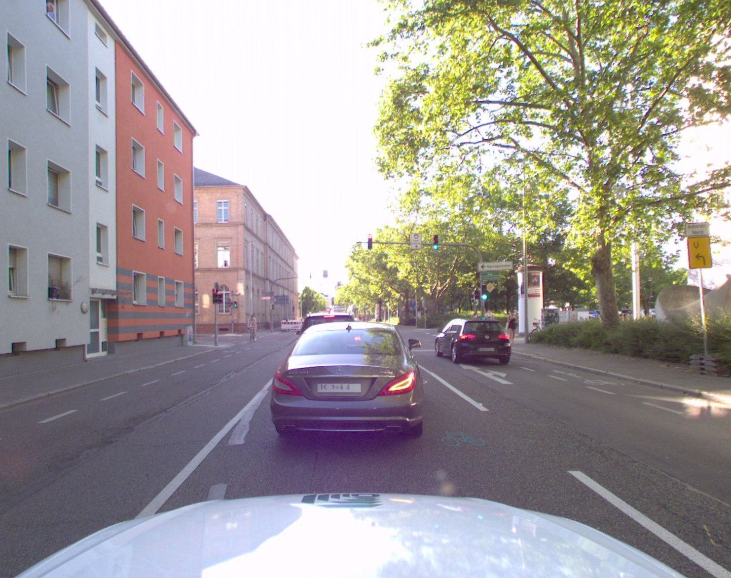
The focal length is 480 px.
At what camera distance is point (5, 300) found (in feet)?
37.8

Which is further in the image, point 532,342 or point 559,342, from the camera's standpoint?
point 532,342

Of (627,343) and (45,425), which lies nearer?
(45,425)

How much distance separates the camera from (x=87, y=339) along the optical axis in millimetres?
15338

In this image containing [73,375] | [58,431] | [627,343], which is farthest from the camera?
[627,343]

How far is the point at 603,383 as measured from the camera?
10934 millimetres

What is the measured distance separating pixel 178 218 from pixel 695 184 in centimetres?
2232

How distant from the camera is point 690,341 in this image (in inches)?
494

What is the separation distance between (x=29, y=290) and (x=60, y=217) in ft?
8.91

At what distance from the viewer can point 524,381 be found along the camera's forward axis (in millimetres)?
11268

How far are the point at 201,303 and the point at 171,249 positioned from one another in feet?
68.8

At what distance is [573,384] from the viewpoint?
1072cm

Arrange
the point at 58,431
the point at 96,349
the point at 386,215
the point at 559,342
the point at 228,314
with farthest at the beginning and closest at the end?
the point at 386,215 → the point at 228,314 → the point at 559,342 → the point at 96,349 → the point at 58,431

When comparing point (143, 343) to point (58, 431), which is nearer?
point (58, 431)

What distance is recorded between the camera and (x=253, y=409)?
769 centimetres

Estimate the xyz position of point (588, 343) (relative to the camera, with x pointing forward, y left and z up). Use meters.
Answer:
(17.77, -7.94, -1.97)

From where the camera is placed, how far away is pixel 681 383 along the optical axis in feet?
34.2

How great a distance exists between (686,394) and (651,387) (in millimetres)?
943

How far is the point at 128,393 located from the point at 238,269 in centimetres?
3500

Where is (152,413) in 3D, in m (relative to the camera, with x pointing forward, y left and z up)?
(7.79, 3.63, -2.09)

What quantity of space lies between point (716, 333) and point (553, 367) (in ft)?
12.7

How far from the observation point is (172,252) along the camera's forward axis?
78.2 ft

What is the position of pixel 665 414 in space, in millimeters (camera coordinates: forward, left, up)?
(7436, -4462, -1874)
